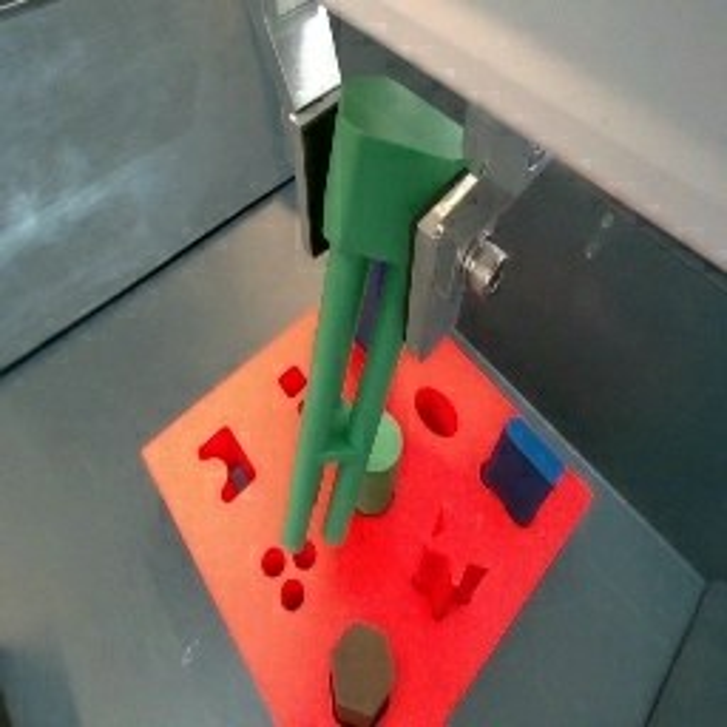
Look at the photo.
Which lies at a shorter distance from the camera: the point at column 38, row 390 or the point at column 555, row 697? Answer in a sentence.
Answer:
Of the point at column 38, row 390 and the point at column 555, row 697, the camera is closer to the point at column 555, row 697.
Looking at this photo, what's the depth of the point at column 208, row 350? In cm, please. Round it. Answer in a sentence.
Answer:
The point at column 208, row 350 appears at a camera distance of 42 centimeters.
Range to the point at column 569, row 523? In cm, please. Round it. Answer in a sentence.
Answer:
The range from the camera to the point at column 569, row 523 is 30 centimeters.
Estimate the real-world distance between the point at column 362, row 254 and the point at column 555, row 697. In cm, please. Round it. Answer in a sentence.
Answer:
The point at column 362, row 254 and the point at column 555, row 697 sit about 29 centimeters from each other.
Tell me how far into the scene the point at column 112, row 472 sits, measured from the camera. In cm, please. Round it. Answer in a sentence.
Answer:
The photo places the point at column 112, row 472 at a depth of 36 centimeters.
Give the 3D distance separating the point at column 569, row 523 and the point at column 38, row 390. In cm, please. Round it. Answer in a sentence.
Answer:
From the point at column 569, row 523 to the point at column 38, row 390 it is 45 centimeters.
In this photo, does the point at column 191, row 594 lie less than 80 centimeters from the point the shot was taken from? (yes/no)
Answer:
Yes.
